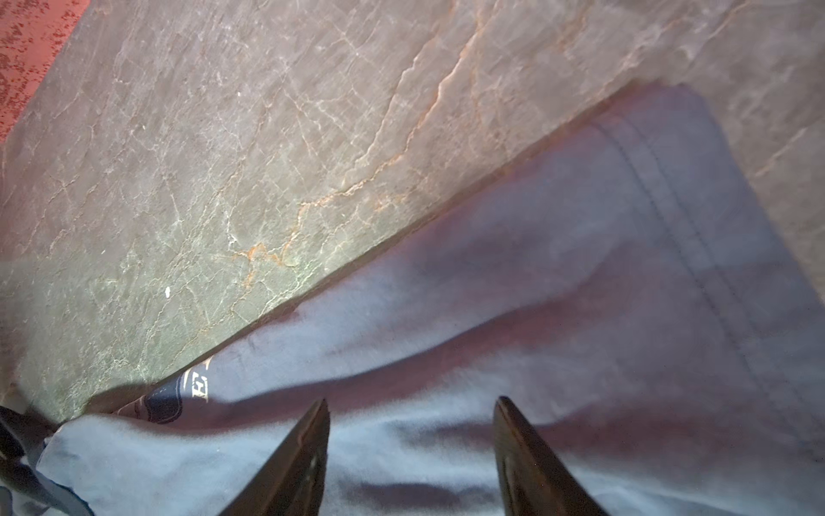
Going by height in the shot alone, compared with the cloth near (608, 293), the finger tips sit lower.
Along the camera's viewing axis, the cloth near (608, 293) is 11cm out.
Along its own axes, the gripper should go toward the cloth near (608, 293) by 8cm right and 2cm up.
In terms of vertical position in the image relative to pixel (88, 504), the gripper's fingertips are further up.
